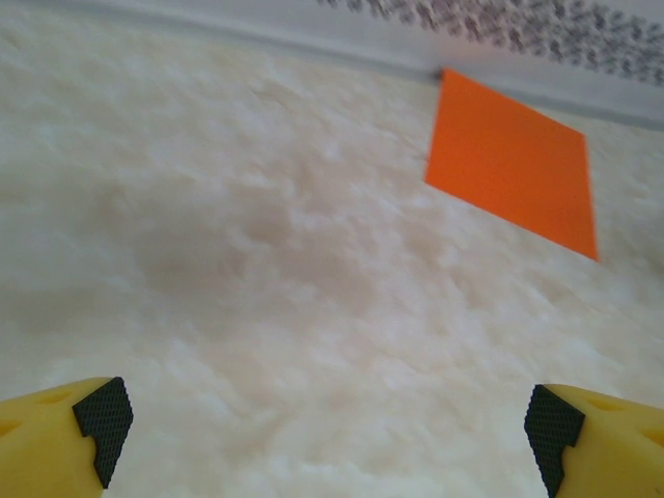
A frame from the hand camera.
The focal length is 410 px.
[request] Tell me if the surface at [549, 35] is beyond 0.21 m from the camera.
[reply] yes
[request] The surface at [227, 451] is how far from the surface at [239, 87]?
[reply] roughly 0.298 m
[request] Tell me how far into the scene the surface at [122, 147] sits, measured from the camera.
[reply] roughly 0.304 m
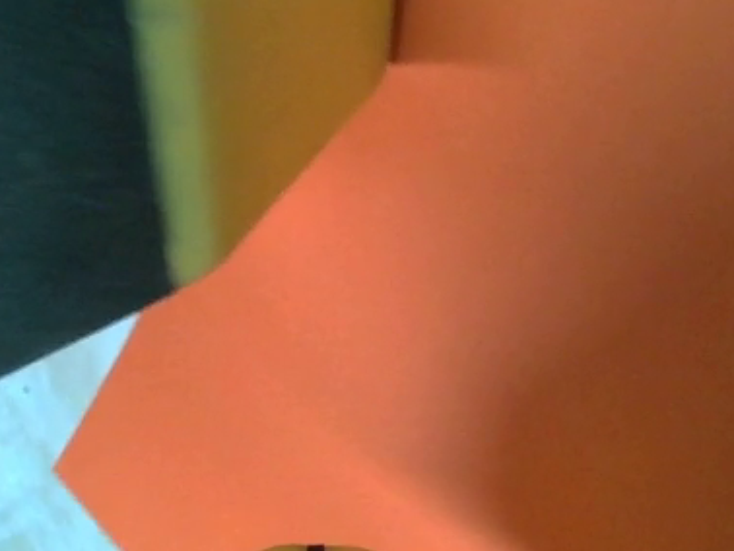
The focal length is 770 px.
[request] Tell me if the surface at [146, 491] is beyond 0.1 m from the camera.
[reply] yes
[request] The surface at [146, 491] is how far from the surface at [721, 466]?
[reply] roughly 0.129 m
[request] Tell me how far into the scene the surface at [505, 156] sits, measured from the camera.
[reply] roughly 0.086 m
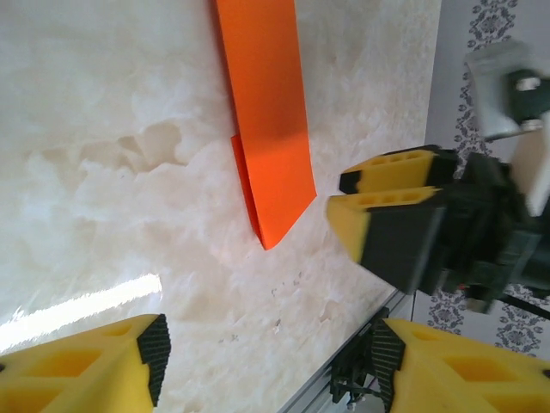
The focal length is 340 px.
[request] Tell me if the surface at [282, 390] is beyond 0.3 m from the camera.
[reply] yes
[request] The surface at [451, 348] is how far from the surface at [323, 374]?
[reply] roughly 0.411 m
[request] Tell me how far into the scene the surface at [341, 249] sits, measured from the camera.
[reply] roughly 0.418 m
